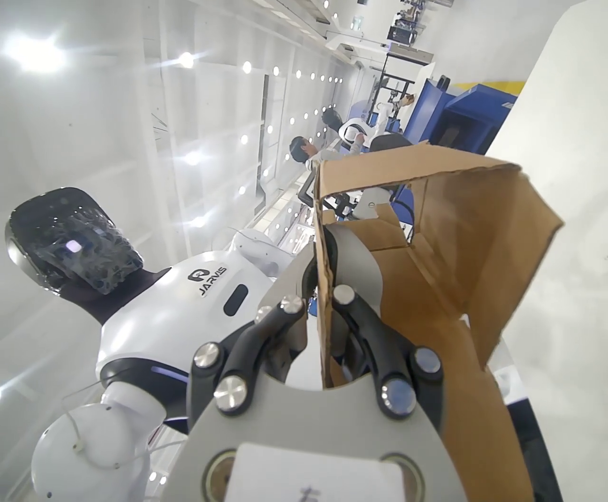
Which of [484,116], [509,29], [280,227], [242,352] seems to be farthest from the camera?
[280,227]

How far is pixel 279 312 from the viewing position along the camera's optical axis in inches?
3.23

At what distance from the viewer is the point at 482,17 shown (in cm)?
276.6

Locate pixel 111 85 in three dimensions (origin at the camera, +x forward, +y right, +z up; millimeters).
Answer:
(2654, -2575, 1969)

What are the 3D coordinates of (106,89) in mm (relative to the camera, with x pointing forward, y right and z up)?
(2623, -2610, 1895)

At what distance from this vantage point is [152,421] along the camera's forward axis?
297 millimetres

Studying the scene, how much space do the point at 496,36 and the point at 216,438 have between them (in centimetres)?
376.8

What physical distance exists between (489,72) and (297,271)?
332.1 cm

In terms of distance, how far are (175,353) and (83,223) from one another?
0.977 ft

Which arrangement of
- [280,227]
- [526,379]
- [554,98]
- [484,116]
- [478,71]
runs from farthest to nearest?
1. [280,227]
2. [478,71]
3. [484,116]
4. [554,98]
5. [526,379]

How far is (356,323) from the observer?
7.8 cm

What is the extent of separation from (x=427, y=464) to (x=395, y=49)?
6178 mm

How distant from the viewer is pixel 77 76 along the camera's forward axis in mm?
2313

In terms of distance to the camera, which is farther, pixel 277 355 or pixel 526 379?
pixel 526 379

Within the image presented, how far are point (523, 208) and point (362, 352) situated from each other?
3.46 inches

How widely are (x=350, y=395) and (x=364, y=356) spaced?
0.052ft

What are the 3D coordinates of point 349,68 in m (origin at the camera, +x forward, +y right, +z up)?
(6.410, 1.104, 4.910)

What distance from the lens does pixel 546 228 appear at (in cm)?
8.2

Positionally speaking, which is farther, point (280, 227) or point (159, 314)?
point (280, 227)

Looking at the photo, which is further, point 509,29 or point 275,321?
point 509,29

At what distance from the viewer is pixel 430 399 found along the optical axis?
5.9 centimetres

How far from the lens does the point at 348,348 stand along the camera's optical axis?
0.08m

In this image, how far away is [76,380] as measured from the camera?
2.61m
